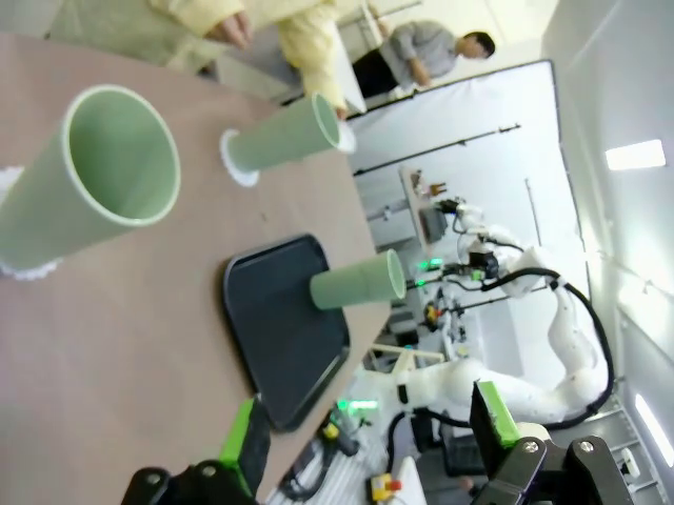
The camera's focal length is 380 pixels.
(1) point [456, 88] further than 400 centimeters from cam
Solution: no
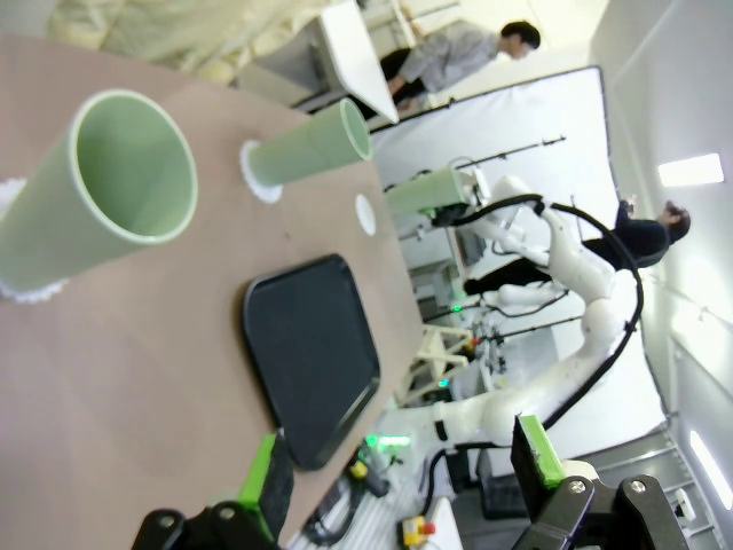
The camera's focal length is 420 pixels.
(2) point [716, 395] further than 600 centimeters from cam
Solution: no
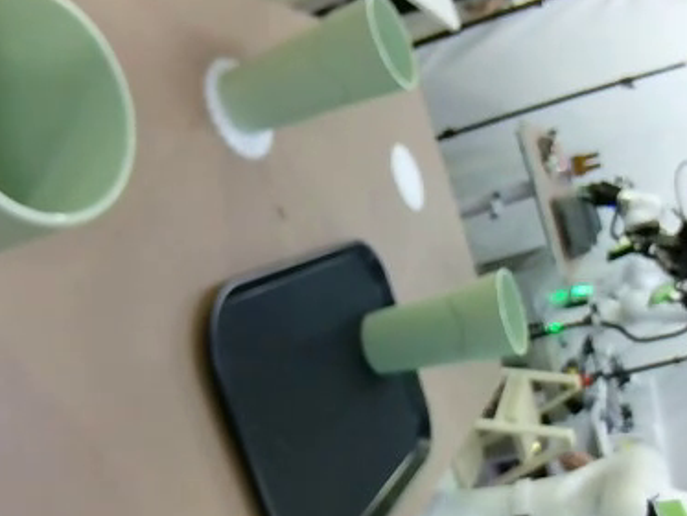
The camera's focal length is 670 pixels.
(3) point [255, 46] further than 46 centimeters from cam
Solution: yes
